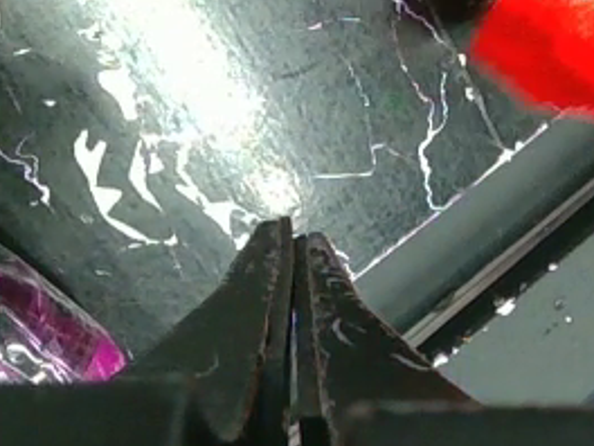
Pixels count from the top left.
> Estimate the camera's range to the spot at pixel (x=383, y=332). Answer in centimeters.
9.7 cm
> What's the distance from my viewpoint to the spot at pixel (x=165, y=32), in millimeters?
219 mm
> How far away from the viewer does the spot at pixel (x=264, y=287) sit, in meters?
0.113 m
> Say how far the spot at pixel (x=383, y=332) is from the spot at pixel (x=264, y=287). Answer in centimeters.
2.1 cm
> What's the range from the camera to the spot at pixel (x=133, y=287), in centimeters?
23.9 cm
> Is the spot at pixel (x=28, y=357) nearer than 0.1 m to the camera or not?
no
